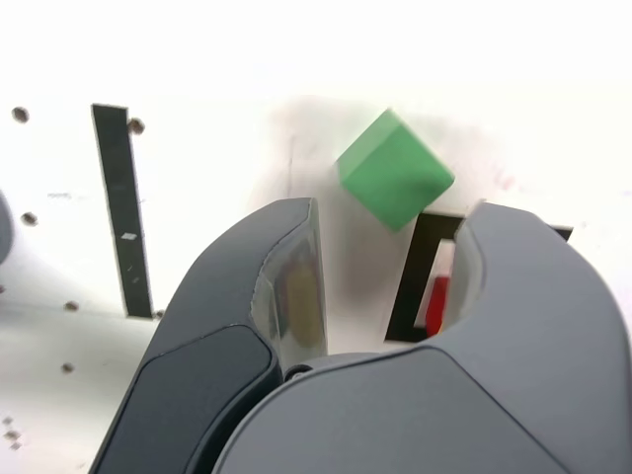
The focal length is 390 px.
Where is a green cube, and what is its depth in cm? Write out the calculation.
Position in the image: (387, 168)
Edge pixels: (363, 203), (423, 143)
Size in the image = √((423 − 363)² + (203 − 143)²) = 85 px
Physical size ≈ 3.9 cm
Depth = focal length × physical size ÷ size in the image = 390 × 3.9 ÷ 85 = 17.9 cm
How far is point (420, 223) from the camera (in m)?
0.238
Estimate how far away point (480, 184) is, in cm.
22.5
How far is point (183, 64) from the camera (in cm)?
19.8
